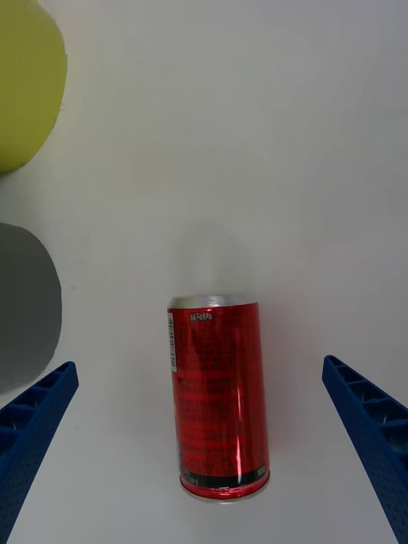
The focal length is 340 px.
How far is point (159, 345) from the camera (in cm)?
24.1
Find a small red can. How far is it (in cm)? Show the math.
Position in the image: (218, 396)
Opposite edges: (212, 301), (226, 499)
Apparent span = sqrt((226 - 212)^2 + (499 - 301)^2) = 198 px
True span: about 9.8 cm
Depth = focal length * true span / apparent span = 340 * 9.8 / 198 = 16.8 cm
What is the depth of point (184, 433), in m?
0.175
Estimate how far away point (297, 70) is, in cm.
19.5
